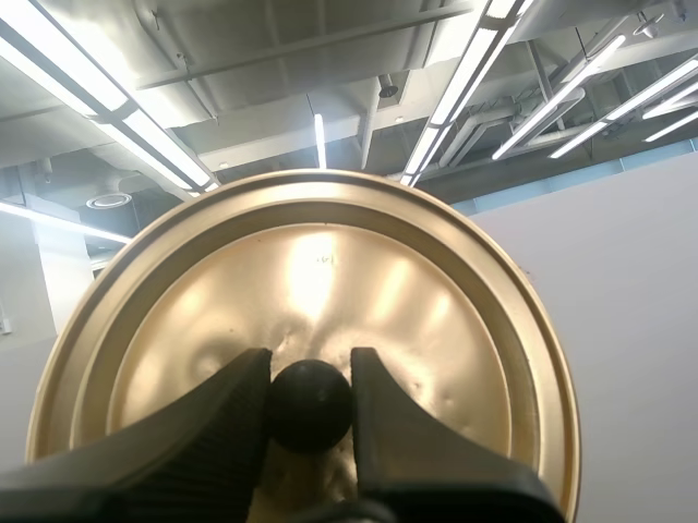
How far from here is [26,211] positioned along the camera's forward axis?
296.7 centimetres

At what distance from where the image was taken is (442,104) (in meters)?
2.826

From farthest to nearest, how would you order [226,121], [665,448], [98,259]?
1. [98,259]
2. [226,121]
3. [665,448]

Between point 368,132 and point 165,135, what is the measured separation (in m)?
2.205

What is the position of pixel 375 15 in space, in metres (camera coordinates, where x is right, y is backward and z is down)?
(0.098, -1.935, -1.102)

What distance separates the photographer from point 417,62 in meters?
2.490

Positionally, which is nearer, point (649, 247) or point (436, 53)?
point (649, 247)

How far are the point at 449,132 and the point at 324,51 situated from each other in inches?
110.13

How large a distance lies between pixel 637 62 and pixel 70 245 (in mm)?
5681

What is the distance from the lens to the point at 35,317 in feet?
11.126

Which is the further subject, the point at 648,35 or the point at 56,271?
the point at 56,271

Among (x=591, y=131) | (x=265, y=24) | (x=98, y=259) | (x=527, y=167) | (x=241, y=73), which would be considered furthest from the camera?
(x=527, y=167)

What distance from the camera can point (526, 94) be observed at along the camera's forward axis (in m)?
4.370

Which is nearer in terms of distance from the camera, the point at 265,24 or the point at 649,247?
the point at 649,247

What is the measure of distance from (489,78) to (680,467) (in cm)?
400.0

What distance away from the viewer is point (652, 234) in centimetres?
52.4

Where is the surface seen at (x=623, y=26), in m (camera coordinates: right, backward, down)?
(1.817, -2.847, -1.553)

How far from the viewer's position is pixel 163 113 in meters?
2.364

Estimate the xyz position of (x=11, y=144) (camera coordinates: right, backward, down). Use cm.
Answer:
(-183.4, -225.4, -59.9)

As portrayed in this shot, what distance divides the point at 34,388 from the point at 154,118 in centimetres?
202.2

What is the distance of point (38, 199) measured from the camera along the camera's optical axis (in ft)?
10.403

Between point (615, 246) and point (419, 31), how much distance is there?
1.953 meters

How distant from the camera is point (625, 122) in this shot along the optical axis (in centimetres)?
511.6
